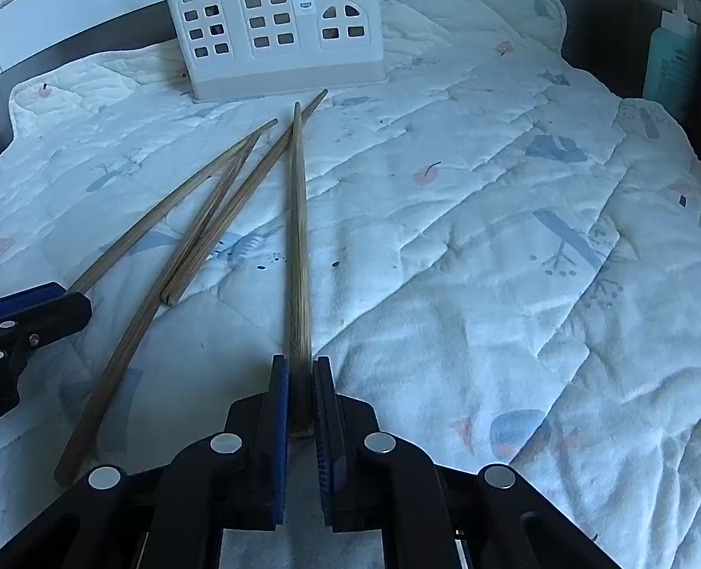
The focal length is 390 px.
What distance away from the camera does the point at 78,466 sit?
10.3cm

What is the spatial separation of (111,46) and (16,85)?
20.7cm

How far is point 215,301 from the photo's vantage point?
6.09 inches

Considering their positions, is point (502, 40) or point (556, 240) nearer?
point (556, 240)

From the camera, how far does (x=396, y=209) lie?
0.616 ft

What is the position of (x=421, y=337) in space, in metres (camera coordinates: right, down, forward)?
(0.025, 0.019, 0.136)

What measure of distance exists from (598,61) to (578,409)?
1.735 feet

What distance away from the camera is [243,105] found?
312 mm

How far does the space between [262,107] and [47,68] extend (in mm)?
395

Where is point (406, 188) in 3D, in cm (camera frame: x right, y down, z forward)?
(3.0, -5.0, 19.9)

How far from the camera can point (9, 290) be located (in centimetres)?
16.9

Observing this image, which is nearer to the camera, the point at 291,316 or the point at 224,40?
the point at 291,316

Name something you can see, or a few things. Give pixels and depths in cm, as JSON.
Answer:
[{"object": "white utensil holder", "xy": [272, 23], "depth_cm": 27.9}]

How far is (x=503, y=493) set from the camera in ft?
0.22

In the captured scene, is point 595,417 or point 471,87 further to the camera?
point 471,87

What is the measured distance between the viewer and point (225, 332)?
0.472ft

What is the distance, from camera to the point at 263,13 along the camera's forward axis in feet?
0.89

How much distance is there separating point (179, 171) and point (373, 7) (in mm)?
216
